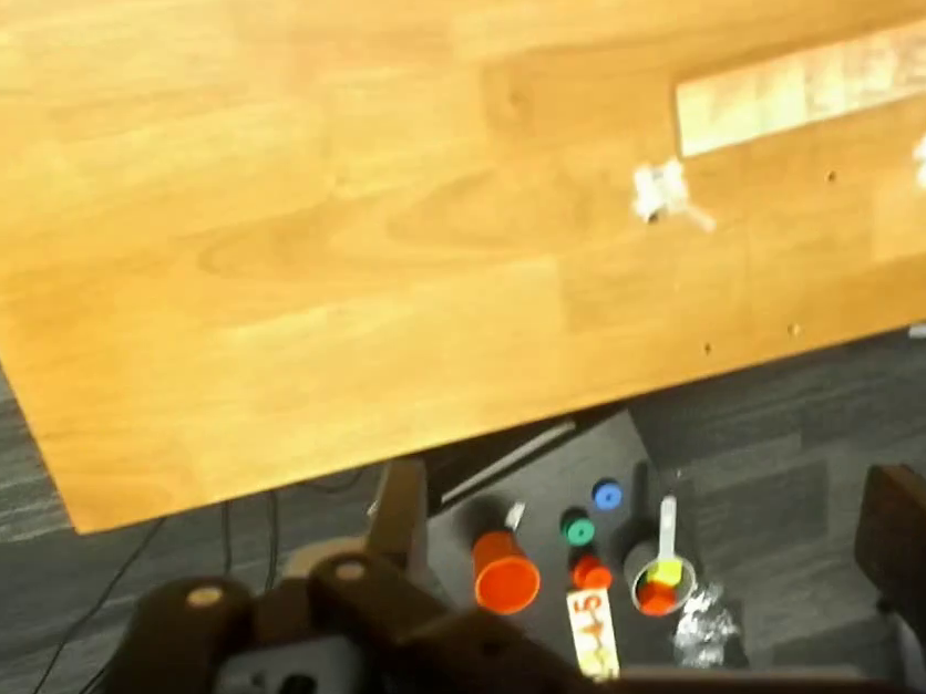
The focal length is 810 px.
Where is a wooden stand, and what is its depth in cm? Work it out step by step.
Pixel: (809, 91)
Opposite edges: (798, 51), (817, 122)
Size in the image = √((817 − 798)² + (122 − 51)²) = 73 px
Real size ≈ 5.8 cm
Depth = focal length × real size / size in the image = 810 × 5.8 / 73 = 64.4 cm
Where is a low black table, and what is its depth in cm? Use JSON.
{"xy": [552, 482], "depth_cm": 101.4}
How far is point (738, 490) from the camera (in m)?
1.64
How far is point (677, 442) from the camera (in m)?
1.57
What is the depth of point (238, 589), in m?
0.11
